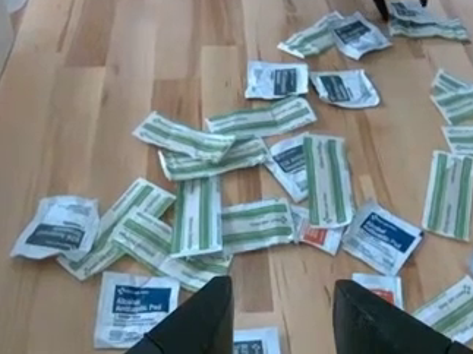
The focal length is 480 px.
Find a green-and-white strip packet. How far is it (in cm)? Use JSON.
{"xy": [448, 198], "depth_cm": 36.3}
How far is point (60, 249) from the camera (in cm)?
31.6
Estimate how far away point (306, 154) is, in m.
0.379
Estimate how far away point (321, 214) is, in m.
0.348
